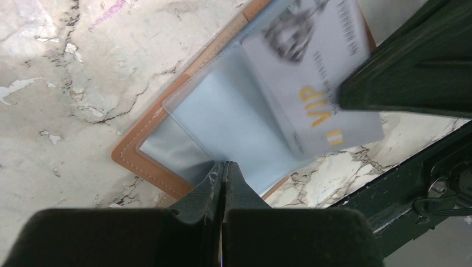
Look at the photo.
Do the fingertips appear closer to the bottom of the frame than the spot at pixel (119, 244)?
No.
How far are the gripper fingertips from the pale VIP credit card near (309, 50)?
The pale VIP credit card near (309, 50) is 0.081 m away.
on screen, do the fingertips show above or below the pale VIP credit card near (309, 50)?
The fingertips appear below the pale VIP credit card near (309, 50) in the shot.
